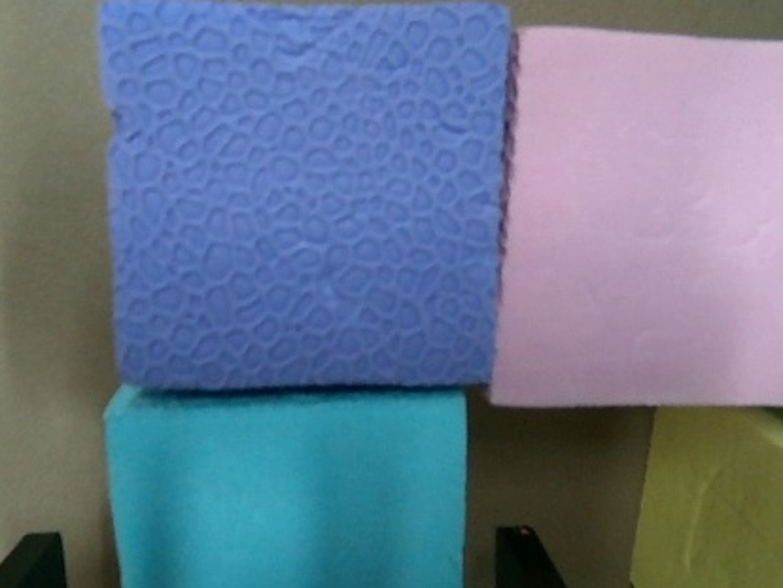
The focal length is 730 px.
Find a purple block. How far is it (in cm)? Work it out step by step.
Position in the image: (305, 191)
Edges: (108, 194), (504, 194)
Apparent size = 504 − 108 = 396 px
Real size ≈ 5.9 cm
Depth = focal length × real size / apparent size = 730 × 5.9 / 396 = 10.9 cm
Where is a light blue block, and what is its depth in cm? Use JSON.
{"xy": [284, 547], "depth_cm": 12.4}
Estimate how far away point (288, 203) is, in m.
0.110
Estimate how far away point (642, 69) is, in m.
0.108
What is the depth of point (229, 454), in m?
0.120
